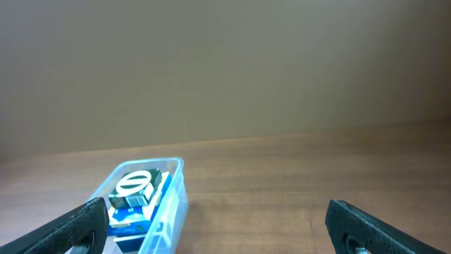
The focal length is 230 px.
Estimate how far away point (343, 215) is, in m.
0.084
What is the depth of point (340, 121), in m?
0.609
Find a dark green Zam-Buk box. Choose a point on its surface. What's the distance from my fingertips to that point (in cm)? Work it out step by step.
Where the fingertips would meet: at (222, 210), depth ~ 9.5 cm
Dark green Zam-Buk box: at (134, 191), depth ~ 34.7 cm
Ahead = object depth - fingertip depth = 34.7 - 9.5 = 25.2 cm
Right of the fingertips ~ -13.6 cm
Down from the fingertips ~ 6.5 cm
Distance = sqrt(ahead**2 + right**2 + down**2) = sqrt(25.2**2 + (-13.6)**2 + 6.5**2) = 29.4 cm
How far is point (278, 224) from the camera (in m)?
0.375
